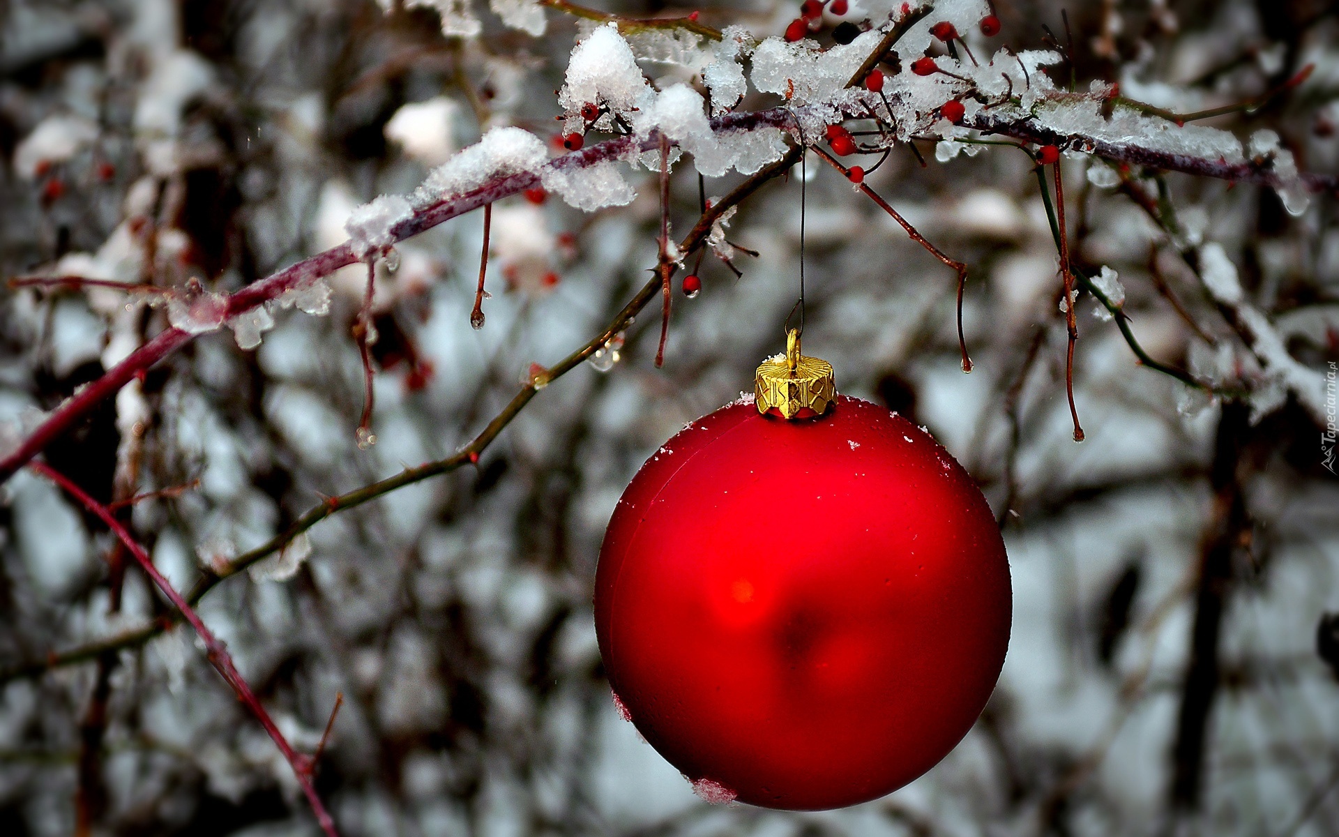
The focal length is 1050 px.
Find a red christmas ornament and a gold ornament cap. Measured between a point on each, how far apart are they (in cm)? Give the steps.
Red christmas ornament: pixel (803, 598), depth ≈ 17.9 cm
Gold ornament cap: pixel (794, 383), depth ≈ 19.3 cm
Gap across the image ≈ 3.7 cm
Depth gap = 19.3 - 17.9 = 1.4 cm
Total distance = √(gap across the image² + depth gap²) = √(3.7² + 1.4²) = 4.0 cm
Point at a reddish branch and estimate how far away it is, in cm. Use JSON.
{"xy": [205, 636], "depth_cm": 20.2}
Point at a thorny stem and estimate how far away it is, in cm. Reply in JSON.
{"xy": [1068, 299], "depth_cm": 18.9}
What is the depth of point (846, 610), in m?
0.18
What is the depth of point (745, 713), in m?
0.19
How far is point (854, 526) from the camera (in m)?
0.18
